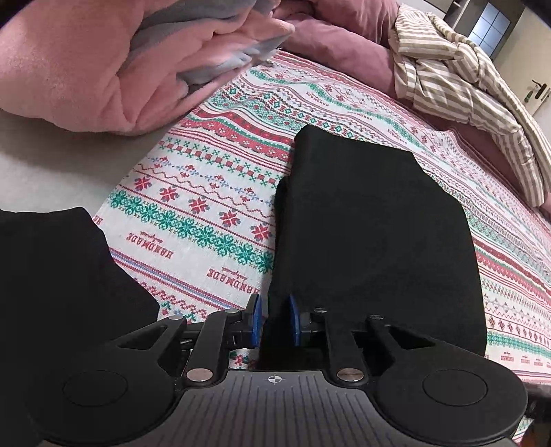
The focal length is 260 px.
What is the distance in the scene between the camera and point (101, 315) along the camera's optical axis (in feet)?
0.41

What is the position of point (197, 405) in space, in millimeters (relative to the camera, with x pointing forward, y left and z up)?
(49, 18, -40)

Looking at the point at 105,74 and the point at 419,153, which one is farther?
the point at 419,153

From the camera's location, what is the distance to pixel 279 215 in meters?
0.21

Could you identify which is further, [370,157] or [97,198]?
[370,157]

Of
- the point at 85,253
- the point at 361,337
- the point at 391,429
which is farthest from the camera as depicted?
the point at 85,253

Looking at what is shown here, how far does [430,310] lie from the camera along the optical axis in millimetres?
187

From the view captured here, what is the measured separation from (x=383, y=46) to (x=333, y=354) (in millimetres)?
629

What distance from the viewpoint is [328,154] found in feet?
0.80

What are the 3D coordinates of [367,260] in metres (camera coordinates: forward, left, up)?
(0.192, -0.072, -0.017)

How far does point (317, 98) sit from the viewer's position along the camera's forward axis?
34.6cm

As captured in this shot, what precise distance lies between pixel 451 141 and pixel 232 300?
0.51 metres

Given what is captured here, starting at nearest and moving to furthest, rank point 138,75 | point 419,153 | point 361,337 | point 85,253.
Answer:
point 361,337
point 85,253
point 138,75
point 419,153

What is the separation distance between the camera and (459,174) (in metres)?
0.36

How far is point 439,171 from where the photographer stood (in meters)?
0.34

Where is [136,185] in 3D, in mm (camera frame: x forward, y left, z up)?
(196, 121, 45)

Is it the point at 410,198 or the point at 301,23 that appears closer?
the point at 410,198

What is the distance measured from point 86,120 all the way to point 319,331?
232mm

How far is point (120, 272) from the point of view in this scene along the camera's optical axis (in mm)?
145

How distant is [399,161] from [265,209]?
0.19m

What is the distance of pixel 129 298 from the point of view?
140 millimetres

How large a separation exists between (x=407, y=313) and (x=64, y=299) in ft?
0.81

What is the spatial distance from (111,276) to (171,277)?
0.04 metres
